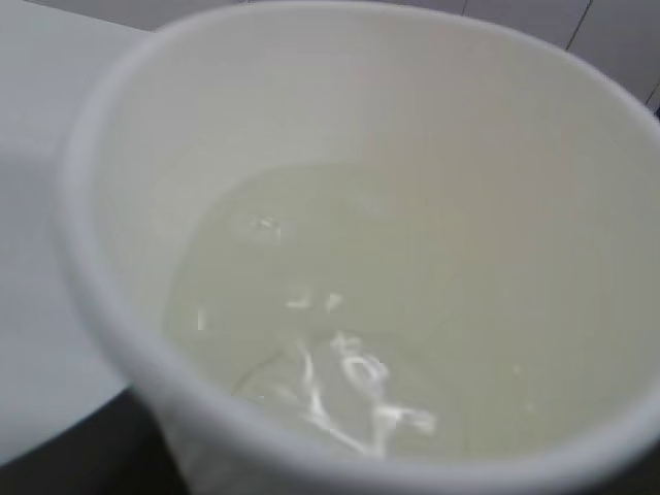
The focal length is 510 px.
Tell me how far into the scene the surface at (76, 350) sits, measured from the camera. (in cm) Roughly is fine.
Approximately 22 cm.
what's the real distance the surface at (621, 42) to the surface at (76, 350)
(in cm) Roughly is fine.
About 133 cm, straight-line.
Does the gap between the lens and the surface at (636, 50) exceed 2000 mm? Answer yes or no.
no
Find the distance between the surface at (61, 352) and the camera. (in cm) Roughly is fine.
I'd say 22 cm.
